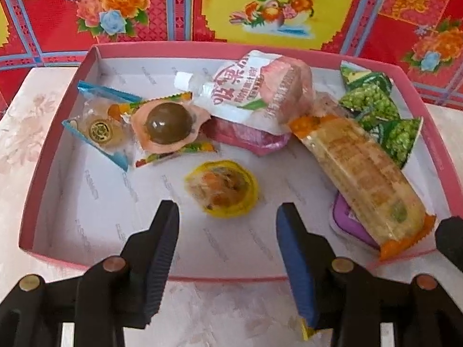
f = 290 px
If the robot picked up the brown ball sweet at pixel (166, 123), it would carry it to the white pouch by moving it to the right in the frame.
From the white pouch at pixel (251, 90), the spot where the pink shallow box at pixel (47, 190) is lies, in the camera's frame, 12.8 cm to the left, 6.5 cm down and 4.6 cm back.
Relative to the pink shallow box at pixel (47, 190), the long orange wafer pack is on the right in the image.
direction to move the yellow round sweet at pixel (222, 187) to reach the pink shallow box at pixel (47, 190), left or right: left
